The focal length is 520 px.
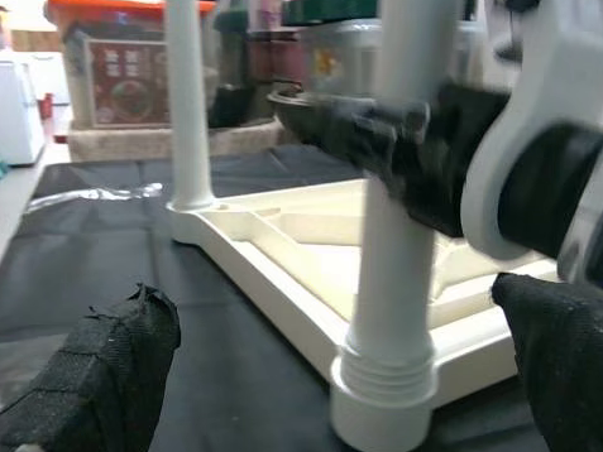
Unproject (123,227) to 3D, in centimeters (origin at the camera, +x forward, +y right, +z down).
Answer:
(57.0, -19.5, 0.2)

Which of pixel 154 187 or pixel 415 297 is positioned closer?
pixel 415 297

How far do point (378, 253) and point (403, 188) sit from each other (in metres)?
0.038

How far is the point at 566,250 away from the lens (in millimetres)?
149

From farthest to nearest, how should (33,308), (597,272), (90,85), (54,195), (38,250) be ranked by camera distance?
(90,85)
(54,195)
(38,250)
(33,308)
(597,272)

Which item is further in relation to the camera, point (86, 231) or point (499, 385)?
point (86, 231)

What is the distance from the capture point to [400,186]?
0.189m

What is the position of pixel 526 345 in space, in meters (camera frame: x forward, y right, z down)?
(0.092, 0.041, 0.022)

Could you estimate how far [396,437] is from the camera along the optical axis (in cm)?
24.0

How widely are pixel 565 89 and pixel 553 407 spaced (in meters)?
0.126

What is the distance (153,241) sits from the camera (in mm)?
533

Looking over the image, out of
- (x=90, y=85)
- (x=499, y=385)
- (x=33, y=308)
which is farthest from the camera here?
(x=90, y=85)

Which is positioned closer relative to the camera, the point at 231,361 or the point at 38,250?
the point at 231,361

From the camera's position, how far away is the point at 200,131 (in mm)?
510

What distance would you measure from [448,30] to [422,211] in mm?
69

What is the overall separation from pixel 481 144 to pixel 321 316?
0.627ft

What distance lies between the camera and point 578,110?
0.579 ft

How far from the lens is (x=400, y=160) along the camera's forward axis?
181 millimetres

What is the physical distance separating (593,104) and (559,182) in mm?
42

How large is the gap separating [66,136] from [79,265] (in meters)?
0.764

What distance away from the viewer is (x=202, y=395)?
0.985 feet

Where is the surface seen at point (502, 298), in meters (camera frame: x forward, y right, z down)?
(0.105, 0.041, 0.015)

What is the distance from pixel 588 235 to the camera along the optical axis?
0.148 meters
